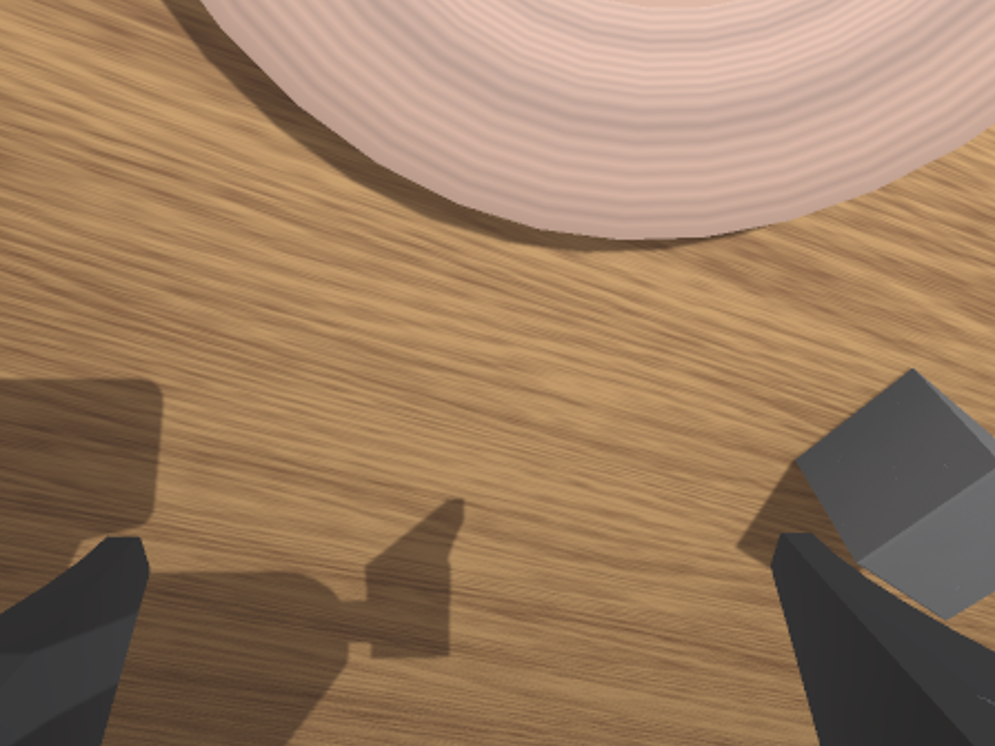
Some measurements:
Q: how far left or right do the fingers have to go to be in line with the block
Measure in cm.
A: For the block: 13.1 centimetres to the right.
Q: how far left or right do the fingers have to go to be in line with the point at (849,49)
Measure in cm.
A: For the point at (849,49): 8.9 centimetres to the right.
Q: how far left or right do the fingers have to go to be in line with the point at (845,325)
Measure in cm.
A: For the point at (845,325): 11.5 centimetres to the right.
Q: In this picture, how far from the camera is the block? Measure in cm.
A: About 21.3 centimetres.
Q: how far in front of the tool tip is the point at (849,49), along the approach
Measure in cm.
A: 10.0 centimetres in the pointing direction.
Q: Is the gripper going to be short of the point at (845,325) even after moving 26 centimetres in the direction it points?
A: nope
